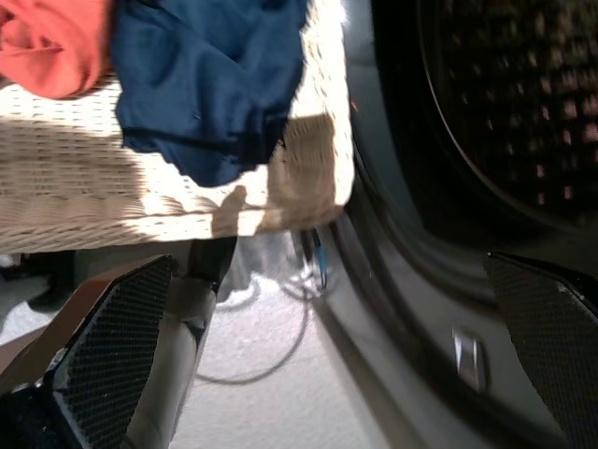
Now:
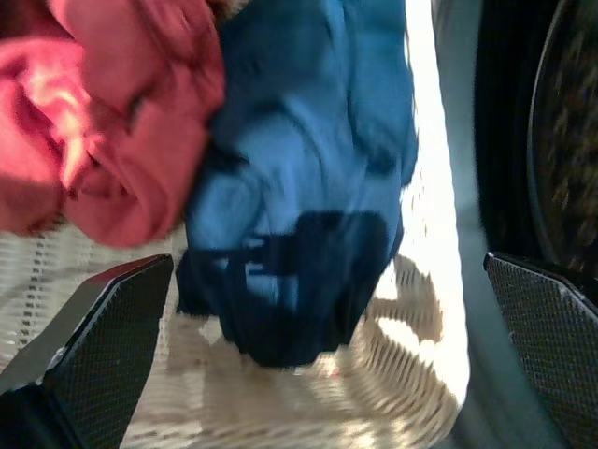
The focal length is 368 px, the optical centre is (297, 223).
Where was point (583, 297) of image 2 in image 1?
on the gripper
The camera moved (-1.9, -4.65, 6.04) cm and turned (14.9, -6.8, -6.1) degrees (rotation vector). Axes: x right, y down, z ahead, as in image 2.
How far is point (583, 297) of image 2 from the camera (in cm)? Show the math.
In image 1: it moves with the camera, so can't triangulate
Depth by eye: about 7.2 cm
